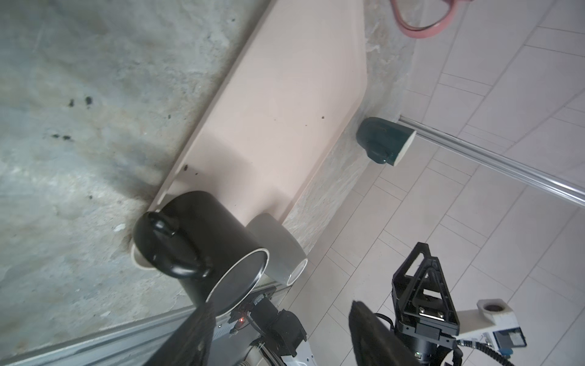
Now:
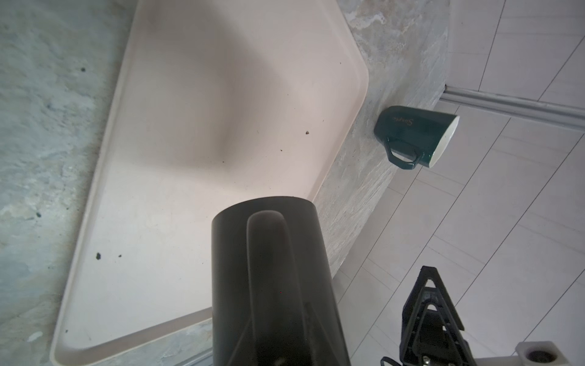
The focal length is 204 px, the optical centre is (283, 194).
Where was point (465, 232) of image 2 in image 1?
[406, 228]
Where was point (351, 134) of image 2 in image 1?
[343, 130]
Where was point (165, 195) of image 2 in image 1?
[237, 133]
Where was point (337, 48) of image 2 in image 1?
[353, 60]
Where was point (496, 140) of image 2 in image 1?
[430, 161]
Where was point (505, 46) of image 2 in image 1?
[441, 93]
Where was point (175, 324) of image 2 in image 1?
hidden
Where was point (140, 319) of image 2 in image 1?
hidden
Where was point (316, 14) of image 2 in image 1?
[349, 32]
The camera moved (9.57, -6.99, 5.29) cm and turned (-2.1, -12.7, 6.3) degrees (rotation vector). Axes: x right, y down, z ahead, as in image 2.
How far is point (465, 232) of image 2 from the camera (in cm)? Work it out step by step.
Match in image 1: (406, 228)
Lens distortion: small
With the camera's turn undone = (406, 228) rotated by (2.1, 12.7, -6.3) degrees = (481, 207)
Disparity in y = 207 - 232 = -25 px
Pixels from centre = 207 - 194 = 13 px
Depth = (focal length × move down - pixels from centre × move ahead) / disparity = (204 × (-6.99) - 13 × 5.29) / (-25) = (-1425.96 - 68.77) / (-25) = -1494.73 / (-25) = 59.8 cm
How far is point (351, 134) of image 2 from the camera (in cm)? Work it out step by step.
Match in image 1: (343, 130)
Lens distortion: small
With the camera's turn undone = (343, 130) rotated by (2.1, 12.7, -6.3) degrees = (389, 106)
Disparity in x = 389 - 351 = 38 px
Pixels from centre = 389 - 283 = 106 px
Depth = (focal length × move right - pixels from centre × move ahead) / disparity = (204 × 9.57 - 106 × 5.29) / 38 = (1952.28 - 560.74) / 38 = 1391.54 / 38 = 36.6 cm
